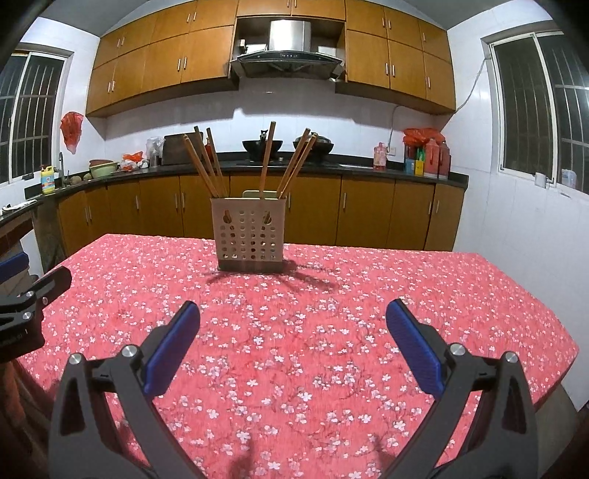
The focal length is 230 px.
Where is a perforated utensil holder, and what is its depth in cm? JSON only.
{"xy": [248, 227], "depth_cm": 39.4}
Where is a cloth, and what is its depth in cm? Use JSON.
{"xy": [293, 380], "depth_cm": 21.2}
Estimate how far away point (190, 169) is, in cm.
141.2
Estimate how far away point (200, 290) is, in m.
0.356
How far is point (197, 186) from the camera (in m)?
1.452
